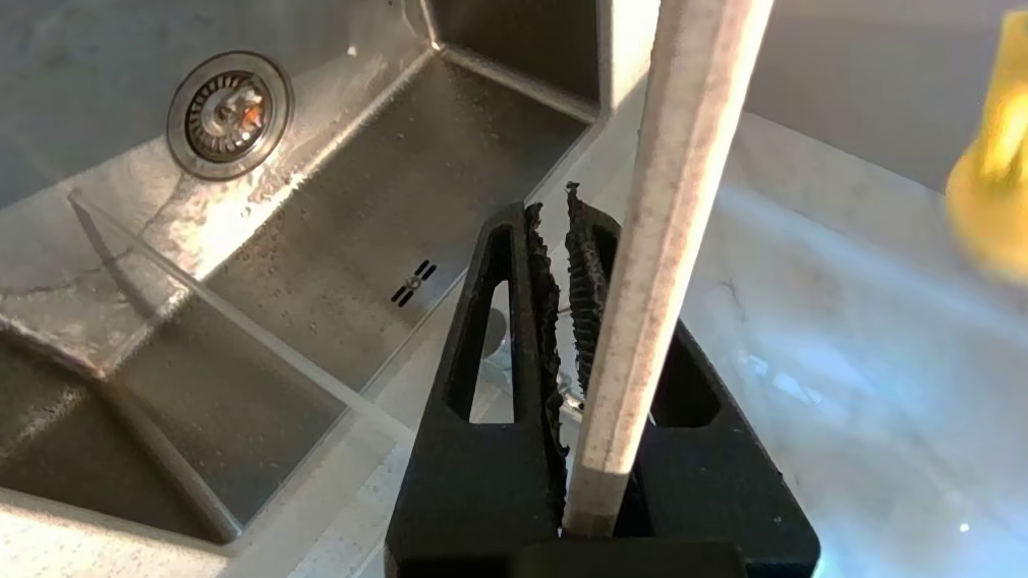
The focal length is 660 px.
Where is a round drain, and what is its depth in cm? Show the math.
Location: (229, 111)
Edges: (180, 163), (276, 67)
Span in the image = sqrt((276 - 180)**2 + (163 - 67)**2) = 136 px
Physical span ~ 11.6 cm
Depth = focal length * physical span / span in the image = 660 * 11.6 / 136 = 56.3 cm
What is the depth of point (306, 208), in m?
0.636
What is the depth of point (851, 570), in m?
0.516
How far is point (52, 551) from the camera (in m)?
0.328
